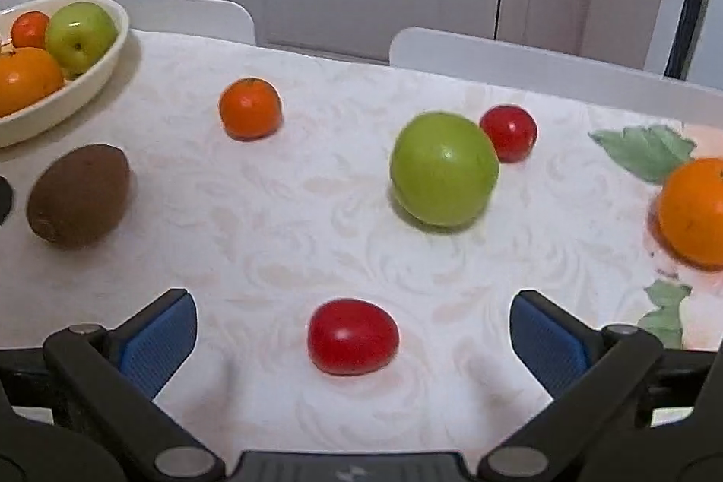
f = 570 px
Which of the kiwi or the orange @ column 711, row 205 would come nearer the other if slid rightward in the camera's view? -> the kiwi
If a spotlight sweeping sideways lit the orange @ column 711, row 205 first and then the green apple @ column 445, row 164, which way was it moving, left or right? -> left
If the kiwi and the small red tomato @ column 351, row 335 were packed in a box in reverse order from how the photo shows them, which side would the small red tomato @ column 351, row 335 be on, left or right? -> left
